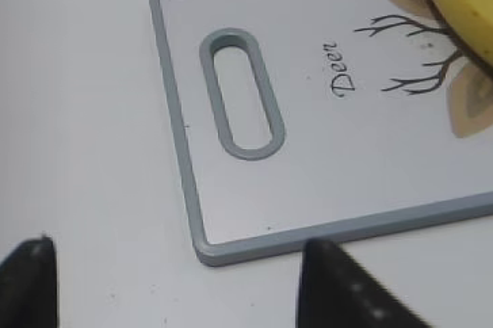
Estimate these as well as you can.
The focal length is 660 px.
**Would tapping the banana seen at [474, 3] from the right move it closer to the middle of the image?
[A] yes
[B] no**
A

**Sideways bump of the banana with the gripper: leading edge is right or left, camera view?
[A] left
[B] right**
B

